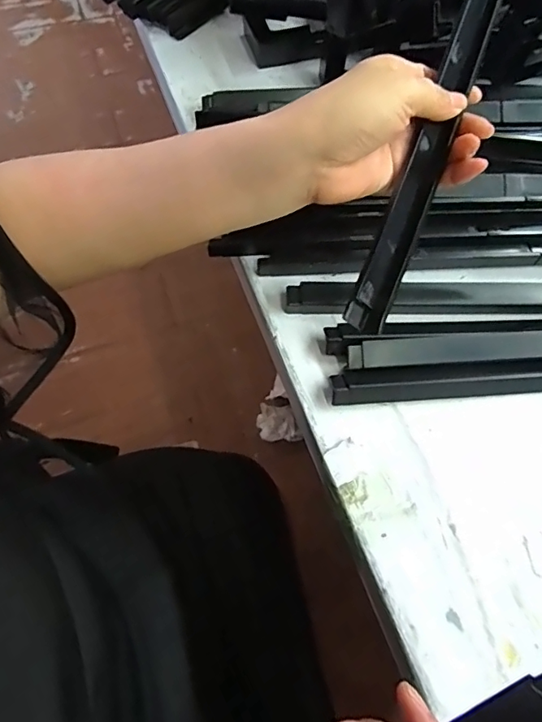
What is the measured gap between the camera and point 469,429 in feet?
1.096

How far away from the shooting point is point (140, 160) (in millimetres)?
283

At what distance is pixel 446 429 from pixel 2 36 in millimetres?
1852

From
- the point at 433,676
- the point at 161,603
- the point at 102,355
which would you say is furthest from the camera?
the point at 102,355

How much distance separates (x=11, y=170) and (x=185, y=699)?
36.8 centimetres

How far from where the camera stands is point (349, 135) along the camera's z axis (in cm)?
24.4

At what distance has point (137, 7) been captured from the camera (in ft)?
1.512

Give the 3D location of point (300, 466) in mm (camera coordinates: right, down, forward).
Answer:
(59, 207, 1037)

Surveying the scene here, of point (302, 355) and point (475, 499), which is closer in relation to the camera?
point (475, 499)

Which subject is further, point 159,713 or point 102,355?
point 102,355

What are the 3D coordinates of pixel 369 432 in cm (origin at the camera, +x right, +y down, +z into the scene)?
(6.3, 4.5, 33.0)

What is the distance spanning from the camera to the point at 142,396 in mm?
1110

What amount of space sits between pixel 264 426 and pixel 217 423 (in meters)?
0.100

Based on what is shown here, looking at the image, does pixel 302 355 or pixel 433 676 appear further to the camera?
pixel 302 355

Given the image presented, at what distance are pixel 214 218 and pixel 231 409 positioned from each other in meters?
0.824

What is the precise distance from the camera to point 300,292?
35.2cm

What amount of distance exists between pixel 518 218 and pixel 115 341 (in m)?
0.929

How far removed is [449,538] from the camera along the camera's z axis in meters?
0.308

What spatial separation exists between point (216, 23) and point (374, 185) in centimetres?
33.1

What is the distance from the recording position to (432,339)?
1.107 feet

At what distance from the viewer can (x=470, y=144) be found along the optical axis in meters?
0.270

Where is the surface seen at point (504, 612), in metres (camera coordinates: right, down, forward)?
(0.128, 0.136, 0.292)

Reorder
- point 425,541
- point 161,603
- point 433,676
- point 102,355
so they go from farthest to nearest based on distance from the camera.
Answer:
1. point 102,355
2. point 161,603
3. point 425,541
4. point 433,676
